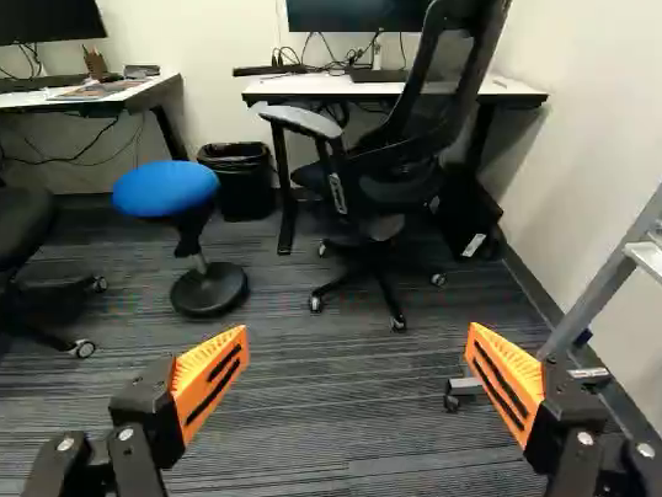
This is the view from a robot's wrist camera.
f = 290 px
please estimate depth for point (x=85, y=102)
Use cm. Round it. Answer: 113
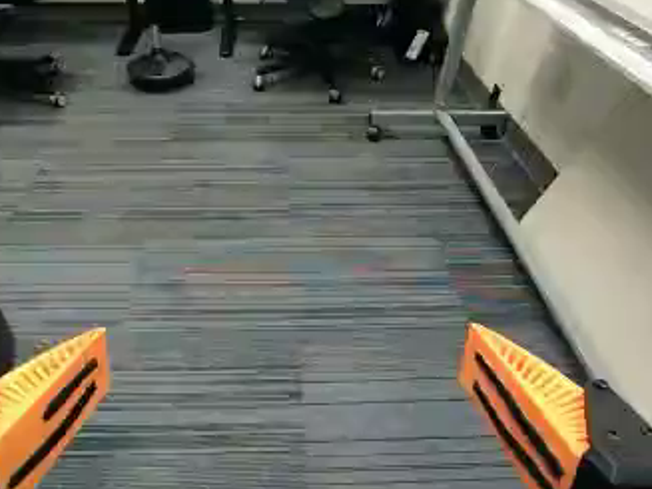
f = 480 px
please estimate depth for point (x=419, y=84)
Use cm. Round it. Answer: 234
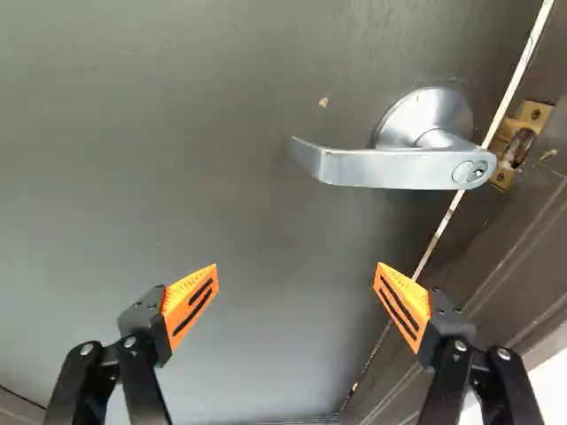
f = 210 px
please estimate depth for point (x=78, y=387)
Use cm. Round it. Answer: 8
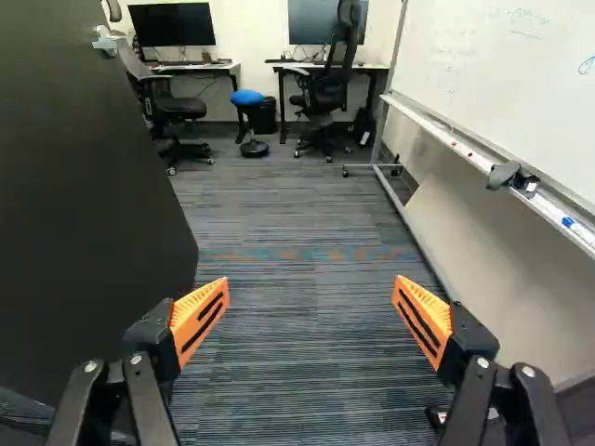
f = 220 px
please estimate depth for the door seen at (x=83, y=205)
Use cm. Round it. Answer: 48
